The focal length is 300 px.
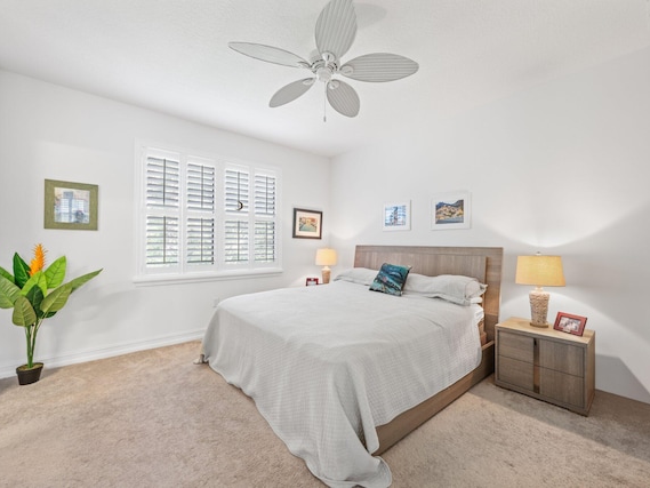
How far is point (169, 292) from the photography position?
3563 millimetres

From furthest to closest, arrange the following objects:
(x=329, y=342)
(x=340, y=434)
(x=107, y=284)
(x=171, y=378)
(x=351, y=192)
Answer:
1. (x=351, y=192)
2. (x=107, y=284)
3. (x=171, y=378)
4. (x=329, y=342)
5. (x=340, y=434)

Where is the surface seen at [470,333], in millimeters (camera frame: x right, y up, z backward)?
(1257, -770, -2567)

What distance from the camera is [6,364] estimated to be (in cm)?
269

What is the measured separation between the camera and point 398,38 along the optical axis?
2.13 meters

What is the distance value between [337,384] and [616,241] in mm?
2549

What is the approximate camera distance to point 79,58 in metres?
2.46

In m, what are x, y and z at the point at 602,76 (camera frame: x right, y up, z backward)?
(2.32, 1.40, -2.46)

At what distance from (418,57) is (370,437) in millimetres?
2655

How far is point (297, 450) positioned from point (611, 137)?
10.9 feet

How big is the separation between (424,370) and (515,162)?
2291 millimetres

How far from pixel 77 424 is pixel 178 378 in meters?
0.76

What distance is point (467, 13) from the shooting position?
190cm

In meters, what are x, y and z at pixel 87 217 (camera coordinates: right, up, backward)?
(-2.41, 0.27, -3.05)

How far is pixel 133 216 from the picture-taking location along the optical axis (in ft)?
10.9

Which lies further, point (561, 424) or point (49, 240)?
point (49, 240)

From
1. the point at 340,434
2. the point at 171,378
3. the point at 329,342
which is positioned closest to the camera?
the point at 340,434

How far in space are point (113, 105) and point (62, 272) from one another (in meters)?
1.80

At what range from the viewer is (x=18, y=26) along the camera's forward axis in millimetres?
2124

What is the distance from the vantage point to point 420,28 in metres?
2.03

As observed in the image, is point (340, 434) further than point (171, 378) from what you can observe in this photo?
No

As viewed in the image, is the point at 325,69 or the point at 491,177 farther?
the point at 491,177

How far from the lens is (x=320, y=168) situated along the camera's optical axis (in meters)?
5.03
